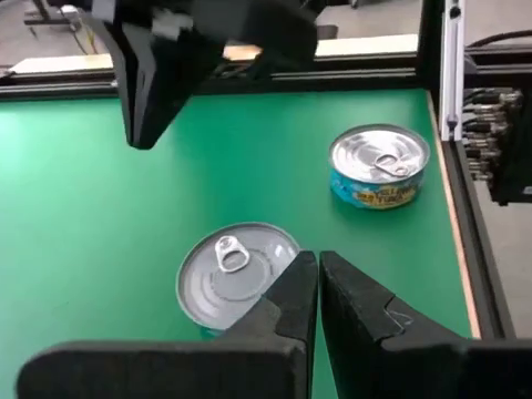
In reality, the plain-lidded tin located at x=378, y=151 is 7cm wide.
